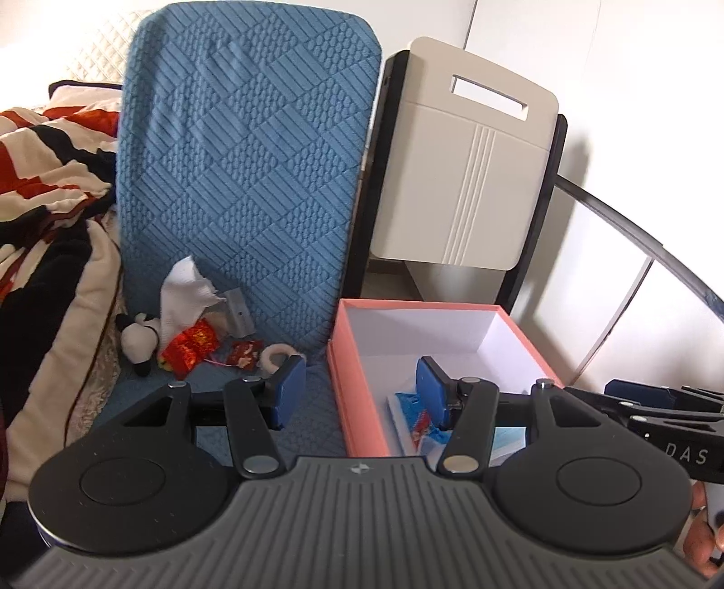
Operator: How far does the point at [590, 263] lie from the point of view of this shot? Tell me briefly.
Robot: About 55.7 centimeters from the camera.
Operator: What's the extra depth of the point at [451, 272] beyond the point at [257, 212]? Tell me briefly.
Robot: The point at [451, 272] sits 70.7 centimeters further back.
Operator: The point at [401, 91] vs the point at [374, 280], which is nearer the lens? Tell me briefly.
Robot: The point at [401, 91] is nearer.
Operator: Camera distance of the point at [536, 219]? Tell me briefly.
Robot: 55.7 centimeters from the camera.
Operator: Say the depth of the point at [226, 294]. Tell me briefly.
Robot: Its depth is about 51.4 centimeters.
